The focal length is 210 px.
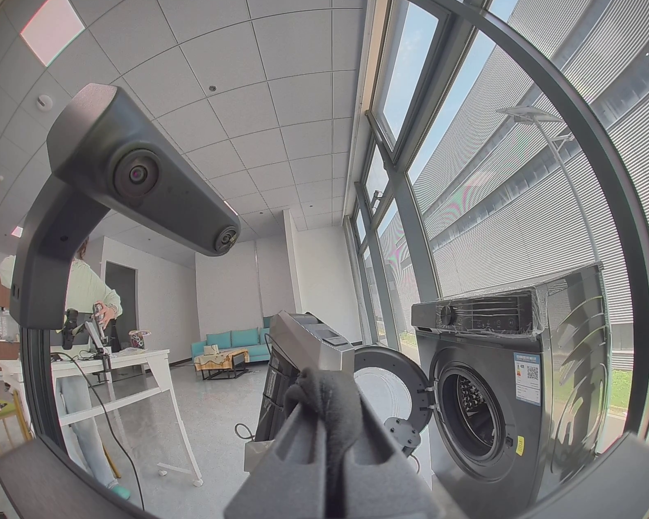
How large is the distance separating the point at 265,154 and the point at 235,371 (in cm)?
357.9

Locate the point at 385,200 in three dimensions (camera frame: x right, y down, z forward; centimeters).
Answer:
(80.6, -78.8, 272.4)

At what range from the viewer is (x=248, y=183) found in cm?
340.0

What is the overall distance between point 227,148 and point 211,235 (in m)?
3.062

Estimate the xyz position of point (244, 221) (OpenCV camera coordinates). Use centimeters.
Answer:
(-178.5, -86.1, 459.0)

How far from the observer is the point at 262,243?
559.5cm

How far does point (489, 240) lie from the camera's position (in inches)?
39.75

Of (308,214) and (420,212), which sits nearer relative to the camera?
(420,212)

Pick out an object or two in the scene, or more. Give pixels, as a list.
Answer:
- cloth (333, 401)

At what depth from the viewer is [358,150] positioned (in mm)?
3025

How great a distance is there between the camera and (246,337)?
15.178 ft

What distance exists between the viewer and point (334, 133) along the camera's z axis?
2.638 meters

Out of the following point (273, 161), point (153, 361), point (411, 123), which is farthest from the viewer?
point (273, 161)

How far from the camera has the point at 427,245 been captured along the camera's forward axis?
1745 millimetres

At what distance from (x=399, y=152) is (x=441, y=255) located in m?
1.057

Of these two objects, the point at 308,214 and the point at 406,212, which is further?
the point at 308,214

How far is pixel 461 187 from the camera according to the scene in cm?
119.8

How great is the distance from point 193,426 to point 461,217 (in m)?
2.831
